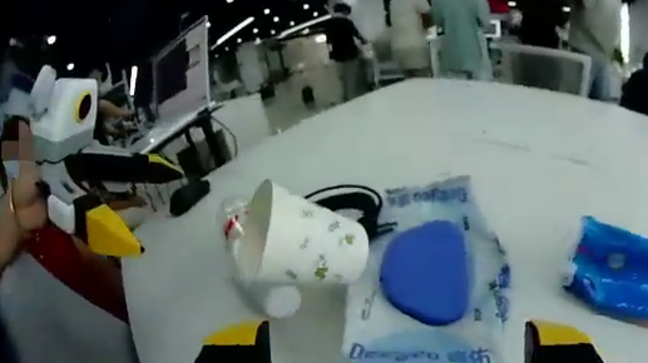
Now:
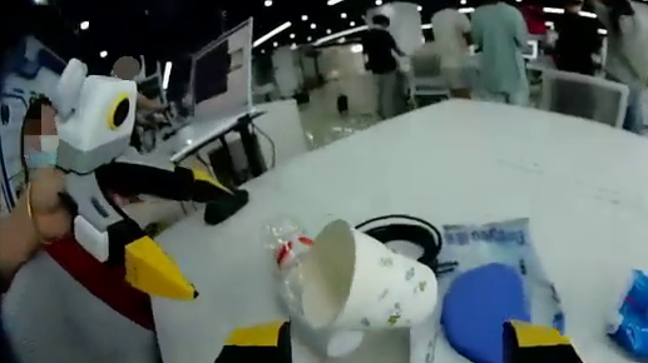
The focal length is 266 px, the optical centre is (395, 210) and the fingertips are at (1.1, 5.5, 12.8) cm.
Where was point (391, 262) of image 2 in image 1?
[313, 214]
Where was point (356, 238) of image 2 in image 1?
[275, 190]
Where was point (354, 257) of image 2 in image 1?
[271, 207]
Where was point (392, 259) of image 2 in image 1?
[314, 211]
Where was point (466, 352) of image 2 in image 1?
[402, 307]
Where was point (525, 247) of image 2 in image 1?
[468, 204]
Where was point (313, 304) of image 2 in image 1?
[246, 264]
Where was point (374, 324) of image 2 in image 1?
[301, 277]
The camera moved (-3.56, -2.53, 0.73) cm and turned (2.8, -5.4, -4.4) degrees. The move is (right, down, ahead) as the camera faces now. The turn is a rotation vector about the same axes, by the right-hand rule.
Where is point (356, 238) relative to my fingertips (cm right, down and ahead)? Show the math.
Match in image 1: (275, 190)
Lens distortion: too large to triangulate
Depth ≈ 14.9 cm
Right of the camera = (x - centre x) · depth / focal length = (356 - 395) · 14.9 / 266 = -2.2 cm
Down from the camera = (y - centre y) · depth / focal length = (238 - 210) · 14.9 / 266 = 1.6 cm
From the fingertips = (right, down, depth) - fingertips = (-2.2, 1.6, 14.9) - (1.1, 5.5, 12.8) = (-3.3, -3.9, 2.1) cm
Between the fingers? no
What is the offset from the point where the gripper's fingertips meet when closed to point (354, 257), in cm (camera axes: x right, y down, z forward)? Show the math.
Match in image 1: (271, 207)
Lens distortion: too large to triangulate
Depth ≈ 14.2 cm
Right of the camera = (x - centre x) · depth / focal length = (354 - 395) · 14.2 / 266 = -2.2 cm
Down from the camera = (y - centre y) · depth / focal length = (257 - 210) · 14.2 / 266 = 2.5 cm
From the fingertips = (right, down, depth) - fingertips = (-2.2, 2.5, 14.2) - (1.1, 5.5, 12.8) = (-3.3, -3.0, 1.4) cm
Between the fingers? no
